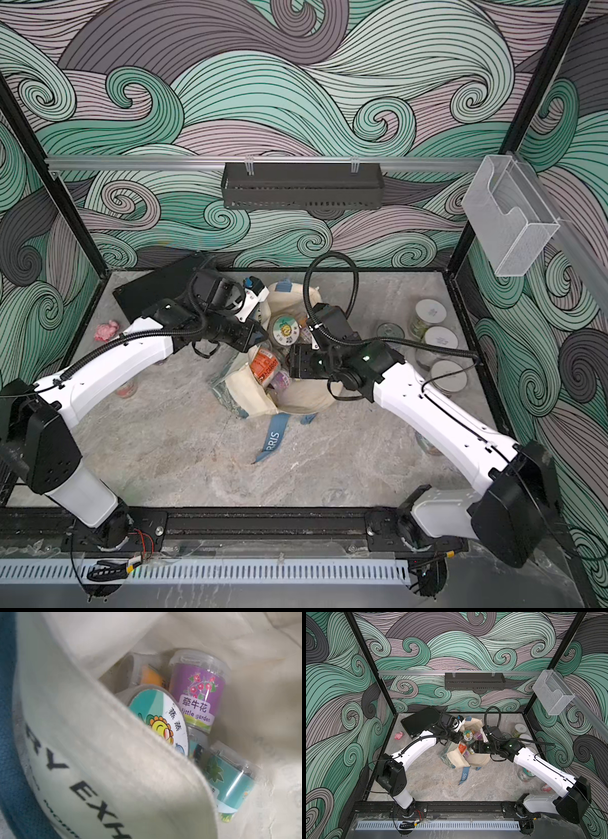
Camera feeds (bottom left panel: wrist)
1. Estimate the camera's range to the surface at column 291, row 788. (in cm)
21.5 centimeters
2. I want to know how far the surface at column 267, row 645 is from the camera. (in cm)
20.7 centimeters
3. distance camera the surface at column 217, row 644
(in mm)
230 millimeters
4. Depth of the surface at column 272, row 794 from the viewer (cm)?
24.2 centimeters
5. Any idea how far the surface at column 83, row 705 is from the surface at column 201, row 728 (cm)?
18.8 centimeters
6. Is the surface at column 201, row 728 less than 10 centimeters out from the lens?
No
